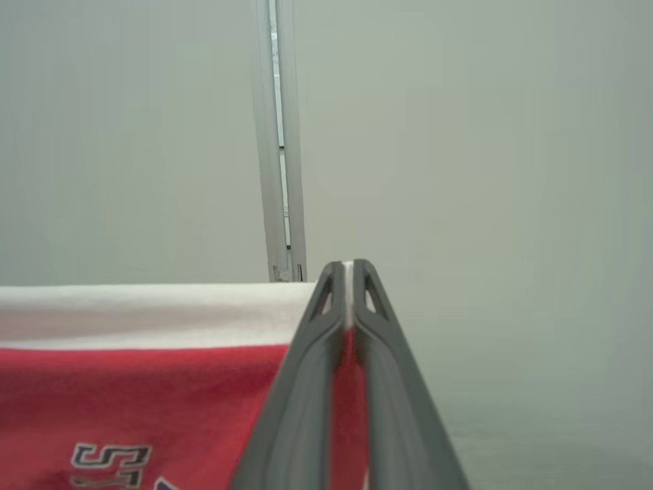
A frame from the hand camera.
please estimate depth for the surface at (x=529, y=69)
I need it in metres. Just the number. 0.534
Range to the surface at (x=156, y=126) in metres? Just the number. 0.627
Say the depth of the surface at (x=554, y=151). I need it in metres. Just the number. 0.552
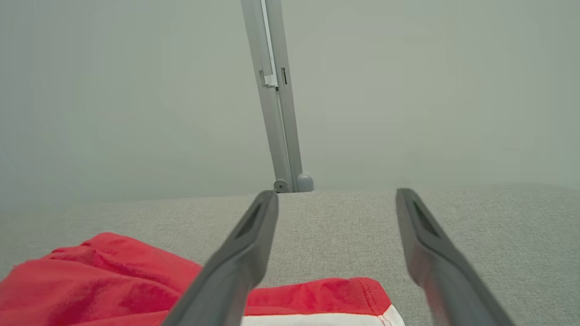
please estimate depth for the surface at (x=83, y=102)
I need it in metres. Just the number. 0.754
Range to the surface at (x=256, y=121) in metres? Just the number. 0.705
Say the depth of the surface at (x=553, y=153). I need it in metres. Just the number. 0.625
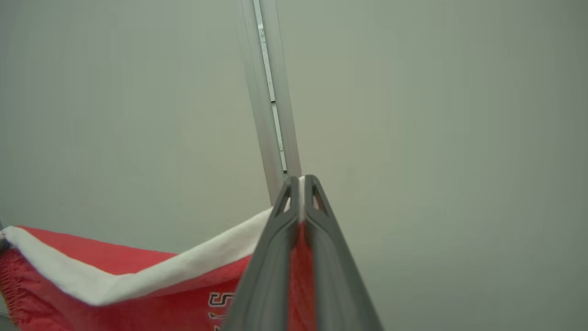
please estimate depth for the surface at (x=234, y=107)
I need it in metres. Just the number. 0.453
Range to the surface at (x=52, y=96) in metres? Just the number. 0.512
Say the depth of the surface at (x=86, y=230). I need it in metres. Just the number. 0.611
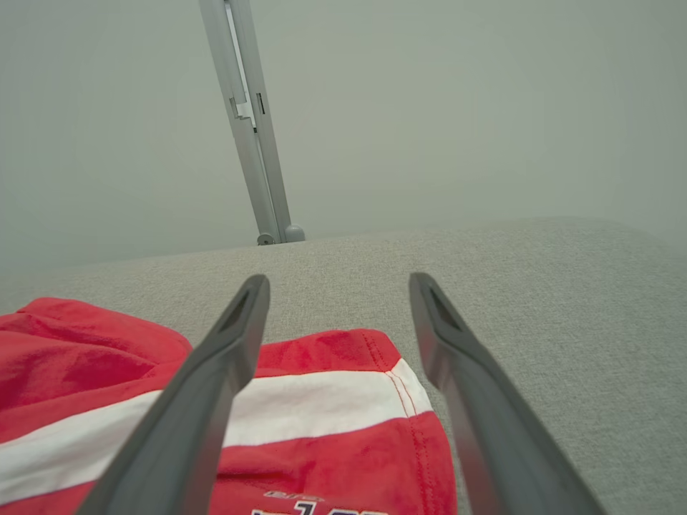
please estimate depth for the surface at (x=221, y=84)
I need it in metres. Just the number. 0.584
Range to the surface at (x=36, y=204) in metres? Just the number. 0.682
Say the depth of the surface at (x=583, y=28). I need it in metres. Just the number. 0.565
